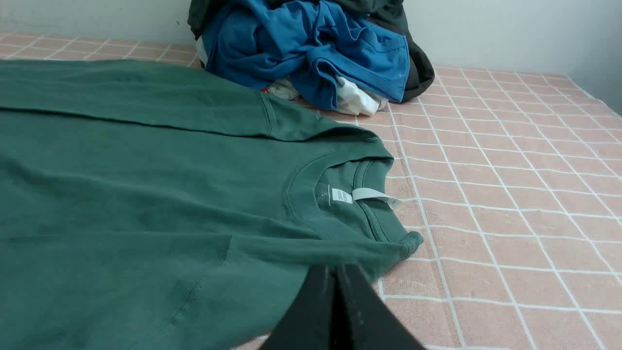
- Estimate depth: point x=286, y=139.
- 469 mm
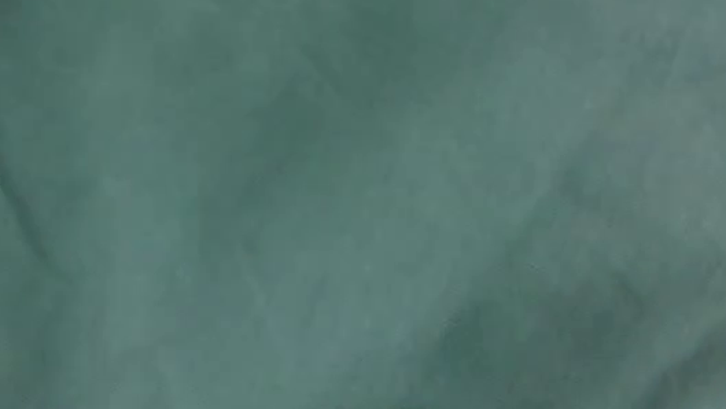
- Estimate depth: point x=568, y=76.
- 242 mm
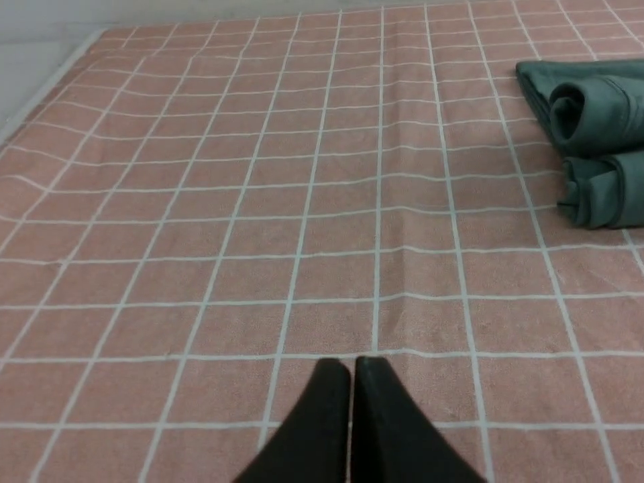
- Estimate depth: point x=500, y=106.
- 481 mm
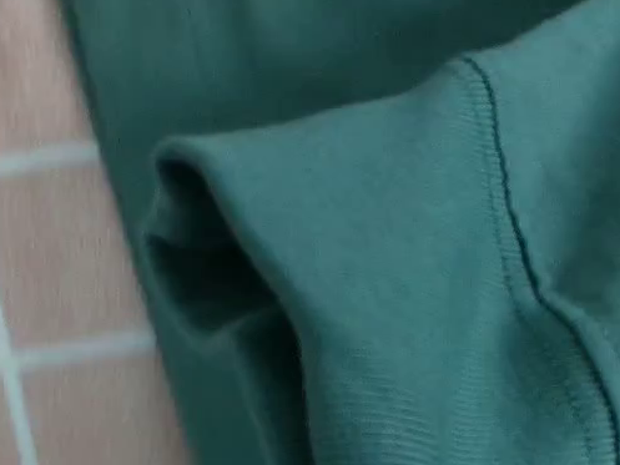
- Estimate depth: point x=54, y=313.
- 213 mm
